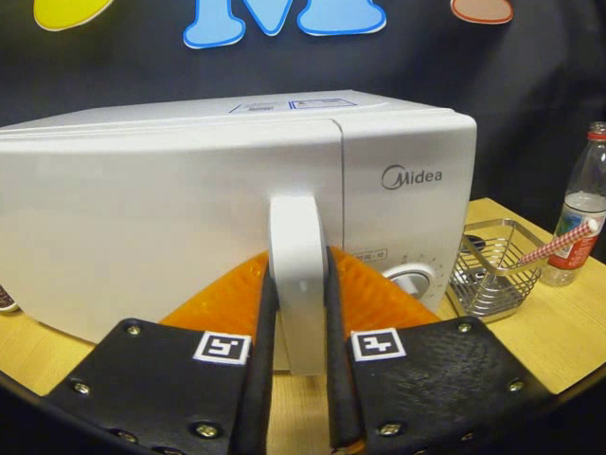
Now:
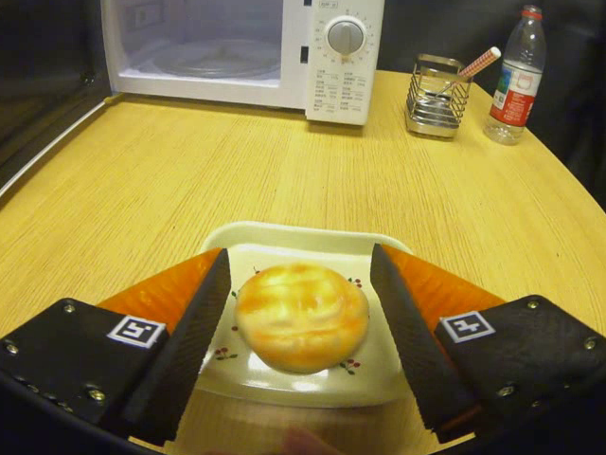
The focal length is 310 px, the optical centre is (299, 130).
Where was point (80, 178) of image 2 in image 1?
out of view
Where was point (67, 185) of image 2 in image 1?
out of view
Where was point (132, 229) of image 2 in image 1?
out of view
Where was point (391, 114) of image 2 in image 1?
hidden
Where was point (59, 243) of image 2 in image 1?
out of view
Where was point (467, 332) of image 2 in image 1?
on the gripper
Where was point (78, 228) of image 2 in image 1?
out of view
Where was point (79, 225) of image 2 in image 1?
out of view
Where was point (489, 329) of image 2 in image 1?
on the gripper
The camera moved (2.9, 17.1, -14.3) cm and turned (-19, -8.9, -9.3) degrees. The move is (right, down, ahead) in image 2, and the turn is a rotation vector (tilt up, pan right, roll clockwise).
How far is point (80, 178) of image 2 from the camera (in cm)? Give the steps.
In image 1: out of view, so can't triangulate
Depth ≈ 26.7 cm
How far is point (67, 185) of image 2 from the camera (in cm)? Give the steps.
In image 1: out of view, so can't triangulate
Depth ≈ 25.4 cm
